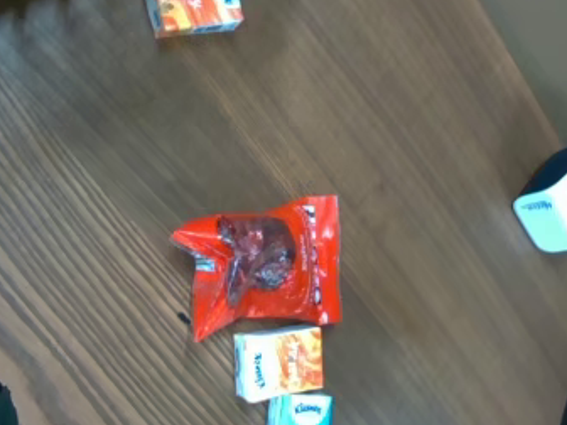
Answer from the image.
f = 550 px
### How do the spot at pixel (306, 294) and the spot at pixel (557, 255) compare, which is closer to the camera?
the spot at pixel (306, 294)

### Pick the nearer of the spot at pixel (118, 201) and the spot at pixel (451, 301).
the spot at pixel (118, 201)

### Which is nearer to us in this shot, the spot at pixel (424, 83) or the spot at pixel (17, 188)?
the spot at pixel (17, 188)

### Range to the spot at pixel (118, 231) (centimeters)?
~41.7 centimeters

